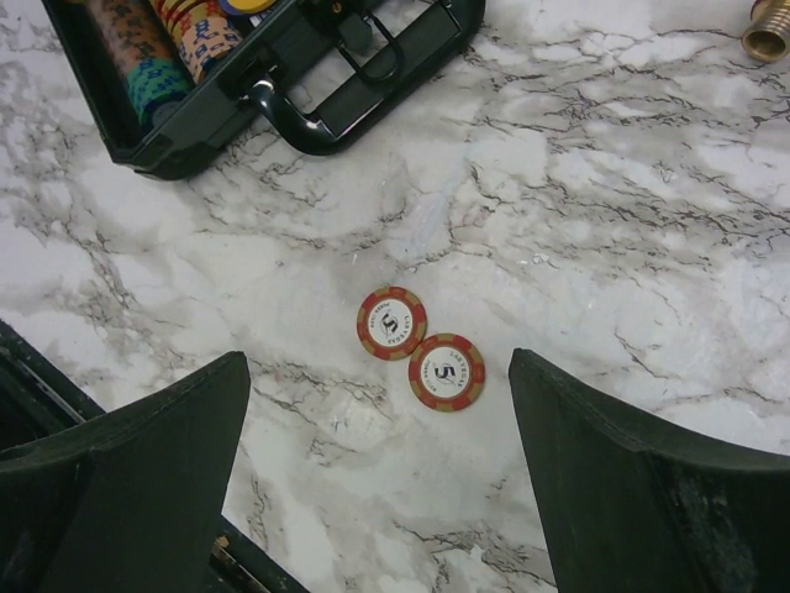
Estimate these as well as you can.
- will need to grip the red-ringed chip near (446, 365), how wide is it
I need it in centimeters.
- ~3.9 cm.
